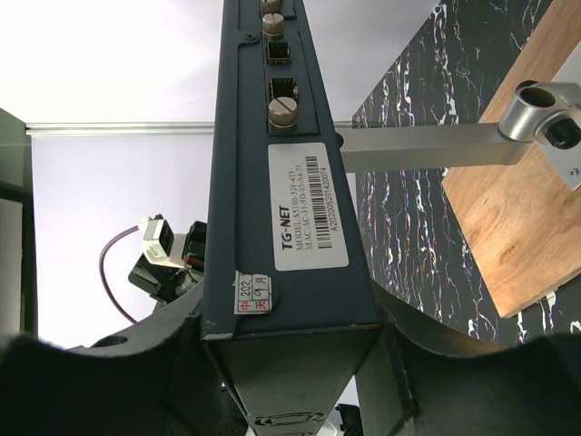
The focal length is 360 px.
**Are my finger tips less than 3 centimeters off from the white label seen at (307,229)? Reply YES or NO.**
NO

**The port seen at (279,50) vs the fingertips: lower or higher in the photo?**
higher

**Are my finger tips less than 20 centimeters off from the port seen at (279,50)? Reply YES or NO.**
YES

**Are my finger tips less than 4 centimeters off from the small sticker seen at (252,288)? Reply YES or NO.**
NO

